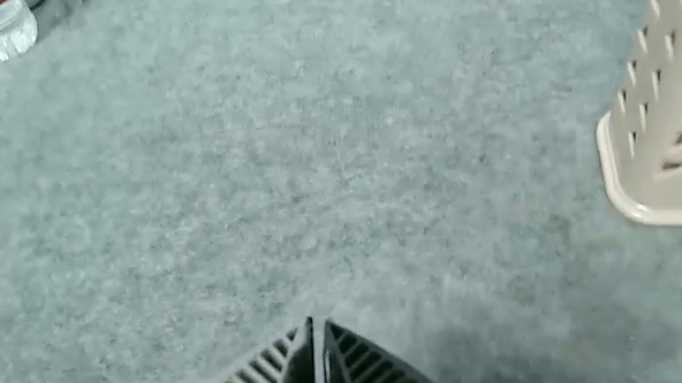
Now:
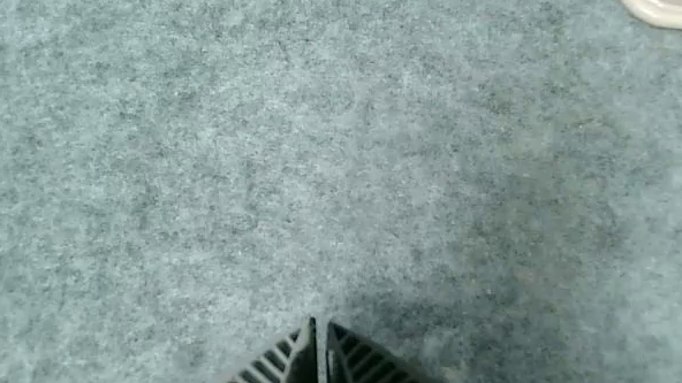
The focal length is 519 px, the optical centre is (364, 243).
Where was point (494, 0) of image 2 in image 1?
[513, 215]
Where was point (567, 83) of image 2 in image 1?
[581, 276]
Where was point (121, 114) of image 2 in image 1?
[230, 321]
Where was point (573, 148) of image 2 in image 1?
[594, 330]
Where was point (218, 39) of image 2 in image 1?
[302, 259]
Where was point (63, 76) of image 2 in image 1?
[188, 294]
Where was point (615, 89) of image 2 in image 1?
[622, 278]
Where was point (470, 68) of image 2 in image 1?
[499, 268]
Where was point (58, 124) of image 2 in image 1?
[182, 331]
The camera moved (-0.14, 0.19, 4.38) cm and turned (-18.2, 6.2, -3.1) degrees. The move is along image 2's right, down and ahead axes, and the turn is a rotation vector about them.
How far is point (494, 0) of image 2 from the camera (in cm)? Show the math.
Same point in image 1: (513, 215)
Lens distortion: small
With the camera's turn undone = (513, 215) rotated by (18.2, -6.2, 3.1) degrees = (467, 51)
Disparity in y = 51 - 0 = 51 px
Pixels from centre = 51 - 243 = -192 px
Depth = (focal length * move down - pixels from centre * move ahead) / disparity = (519 * 0.19 - (-192) * 4.38) / 51 = (98.61 - (-840.96)) / 51 = 939.57 / 51 = 18.4 cm
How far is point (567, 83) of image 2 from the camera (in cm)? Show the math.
Same point in image 1: (581, 276)
Lens distortion: small
With the camera's turn undone = (581, 276) rotated by (18.2, -6.2, 3.1) degrees = (525, 120)
Disparity in x = 525 - 567 = -42 px
Pixels from centre = 525 - 364 = 161 px
Depth = (focal length * move right - pixels from centre * move ahead) / disparity = (519 * (-0.14) - 161 * 4.38) / (-42) = (-72.66 - 705.18) / (-42) = -777.84 / (-42) = 18.5 cm
